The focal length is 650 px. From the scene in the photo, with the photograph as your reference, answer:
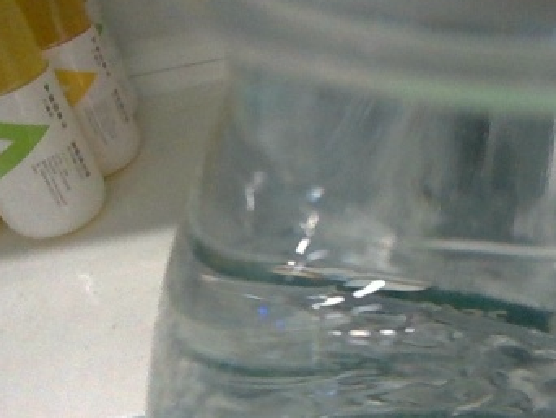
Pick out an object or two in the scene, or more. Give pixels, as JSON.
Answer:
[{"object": "water bottle", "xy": [514, 355]}]

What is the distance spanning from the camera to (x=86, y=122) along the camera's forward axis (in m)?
0.447

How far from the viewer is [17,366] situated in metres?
0.351

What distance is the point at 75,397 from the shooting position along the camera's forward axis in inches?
12.75

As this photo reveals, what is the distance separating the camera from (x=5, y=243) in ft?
1.467

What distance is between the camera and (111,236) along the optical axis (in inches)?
16.83

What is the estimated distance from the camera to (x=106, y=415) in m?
0.310

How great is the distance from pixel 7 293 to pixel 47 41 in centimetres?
15.2

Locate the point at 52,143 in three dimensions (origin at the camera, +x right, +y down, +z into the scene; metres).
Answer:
(-0.130, -0.038, 0.400)

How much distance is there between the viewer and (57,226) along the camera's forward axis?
0.426 meters

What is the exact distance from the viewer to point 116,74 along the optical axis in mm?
470

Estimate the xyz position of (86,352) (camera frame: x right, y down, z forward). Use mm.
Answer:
(-97, 74, 348)
